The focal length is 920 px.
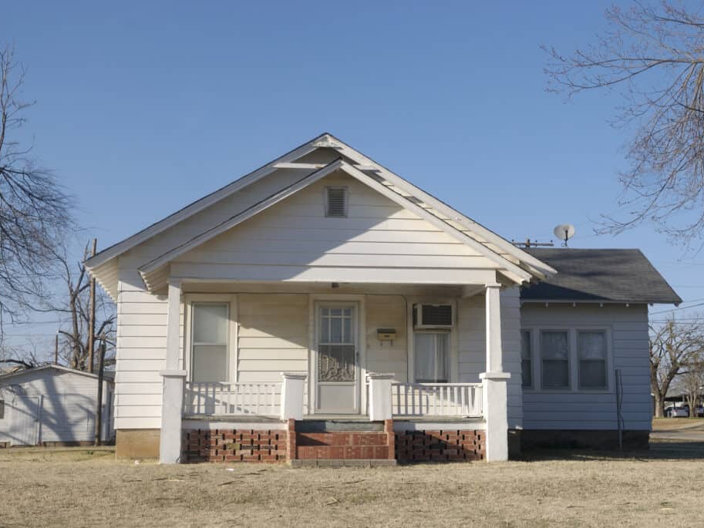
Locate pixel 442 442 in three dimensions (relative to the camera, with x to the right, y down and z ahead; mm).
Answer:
(1534, 3041, 15641)

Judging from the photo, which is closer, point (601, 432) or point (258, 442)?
point (258, 442)

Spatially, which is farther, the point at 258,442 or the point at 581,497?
the point at 258,442

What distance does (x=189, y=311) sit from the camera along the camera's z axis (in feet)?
57.4

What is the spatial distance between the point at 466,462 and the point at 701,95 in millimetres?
8019

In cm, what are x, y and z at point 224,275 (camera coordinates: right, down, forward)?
(-215, 19, 1542)

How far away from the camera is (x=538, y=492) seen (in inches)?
444

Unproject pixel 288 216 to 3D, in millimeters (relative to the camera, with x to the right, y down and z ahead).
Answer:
(-1095, -818, 15742)

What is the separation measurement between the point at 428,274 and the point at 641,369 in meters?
7.68

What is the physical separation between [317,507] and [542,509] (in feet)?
8.10

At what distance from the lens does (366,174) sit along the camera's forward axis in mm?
16813

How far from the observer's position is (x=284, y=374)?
50.4 ft

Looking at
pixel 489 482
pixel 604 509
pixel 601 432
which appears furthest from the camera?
pixel 601 432

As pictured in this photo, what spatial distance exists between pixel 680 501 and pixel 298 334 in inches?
342

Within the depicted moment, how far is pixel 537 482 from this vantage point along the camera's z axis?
1215 cm

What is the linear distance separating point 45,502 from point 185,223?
7.61 metres

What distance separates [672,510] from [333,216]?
25.8 feet

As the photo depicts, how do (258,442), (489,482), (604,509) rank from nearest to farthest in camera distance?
(604,509), (489,482), (258,442)

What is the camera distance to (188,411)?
1556cm

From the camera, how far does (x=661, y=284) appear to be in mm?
21581

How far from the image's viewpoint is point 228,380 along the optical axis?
17.3 metres

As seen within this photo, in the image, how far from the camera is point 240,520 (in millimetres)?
9421
